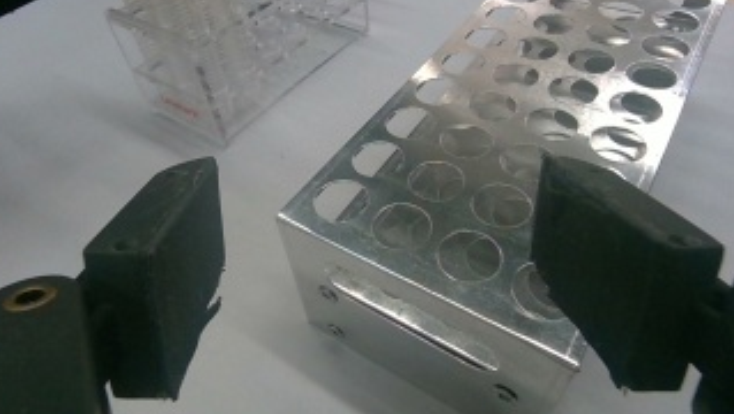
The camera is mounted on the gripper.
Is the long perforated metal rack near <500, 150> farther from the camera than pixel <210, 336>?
no
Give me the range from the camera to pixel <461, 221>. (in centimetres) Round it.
16 centimetres
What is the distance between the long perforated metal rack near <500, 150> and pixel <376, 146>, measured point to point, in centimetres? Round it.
5 centimetres
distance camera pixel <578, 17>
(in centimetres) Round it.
24 centimetres
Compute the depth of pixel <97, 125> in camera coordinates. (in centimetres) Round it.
33 centimetres
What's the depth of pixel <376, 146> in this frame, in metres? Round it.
0.19 metres
